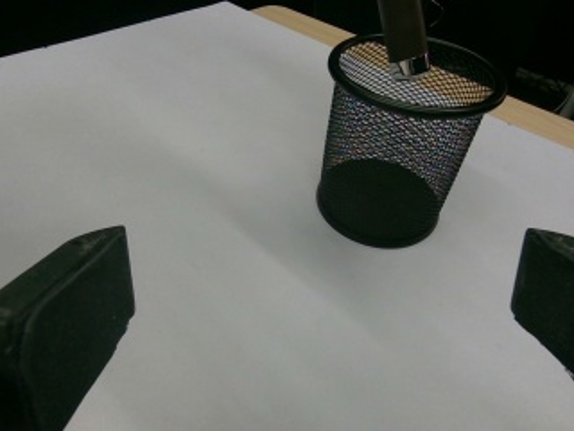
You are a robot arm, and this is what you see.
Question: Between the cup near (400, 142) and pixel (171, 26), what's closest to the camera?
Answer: the cup near (400, 142)

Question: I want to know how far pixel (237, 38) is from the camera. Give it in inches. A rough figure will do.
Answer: 18 in

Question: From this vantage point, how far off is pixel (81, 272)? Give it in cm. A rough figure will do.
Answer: 6 cm

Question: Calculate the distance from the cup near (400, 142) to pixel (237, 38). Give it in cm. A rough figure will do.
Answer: 33 cm

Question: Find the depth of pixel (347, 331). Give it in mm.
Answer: 202 mm

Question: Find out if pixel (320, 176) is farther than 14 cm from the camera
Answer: yes

